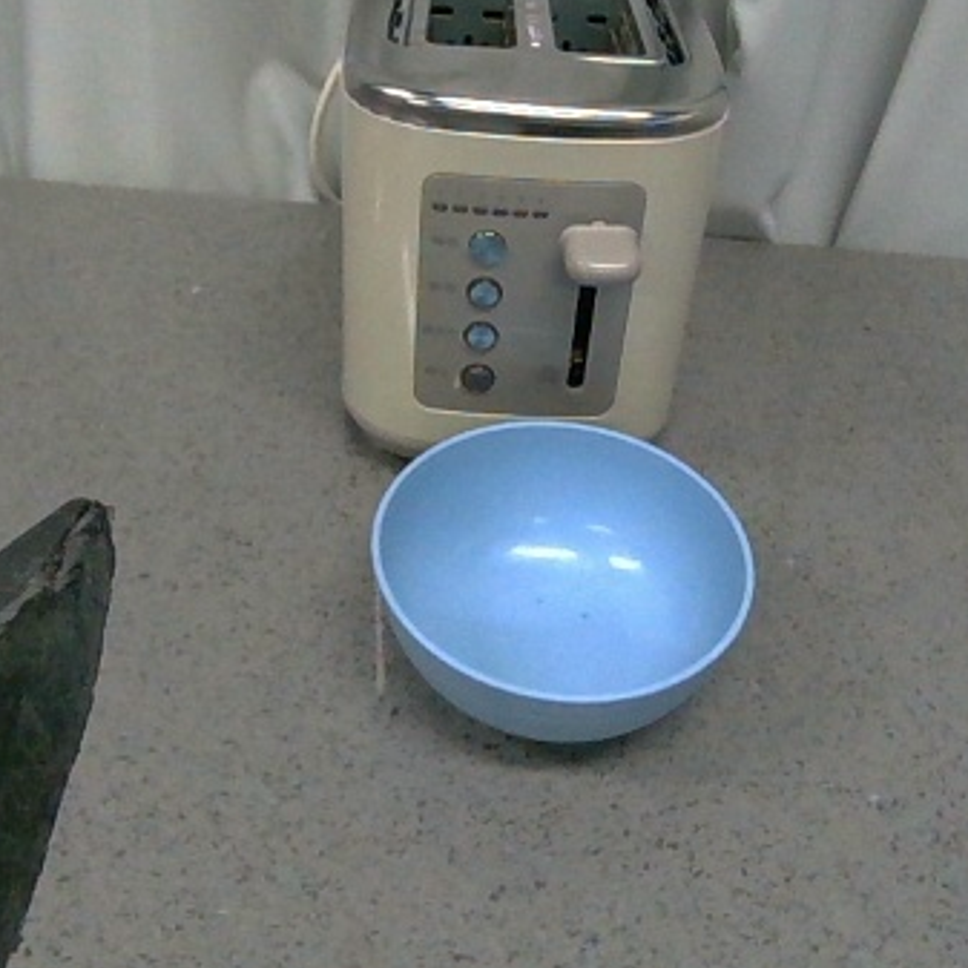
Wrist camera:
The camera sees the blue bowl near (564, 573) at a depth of 46.2 centimetres.
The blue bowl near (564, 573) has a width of 13.1 centimetres.
